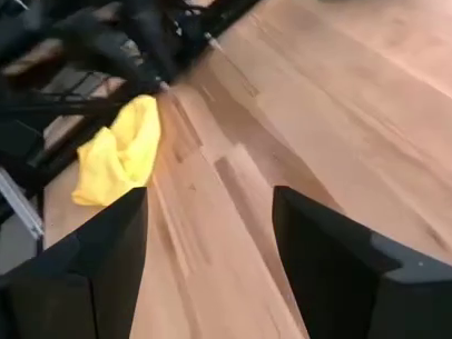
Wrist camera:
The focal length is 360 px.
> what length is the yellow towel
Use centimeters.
18.2 centimeters
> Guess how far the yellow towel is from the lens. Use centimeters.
54.0 centimeters
